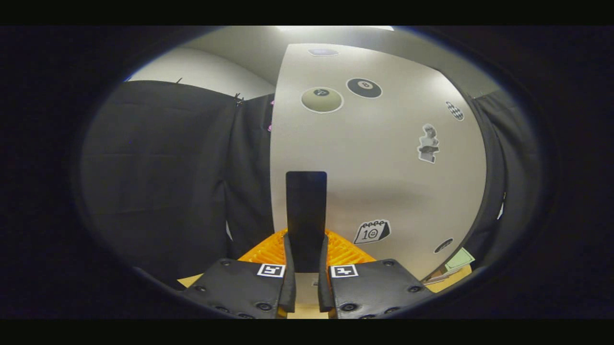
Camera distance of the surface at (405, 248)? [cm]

17 centimeters or so.

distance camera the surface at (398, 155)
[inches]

6 inches or so.

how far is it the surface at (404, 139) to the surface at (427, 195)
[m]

Around 0.09 meters.

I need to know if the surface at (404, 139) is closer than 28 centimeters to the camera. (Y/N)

Y

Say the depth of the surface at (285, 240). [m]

0.12 meters or so.

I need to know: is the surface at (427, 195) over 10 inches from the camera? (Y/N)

N

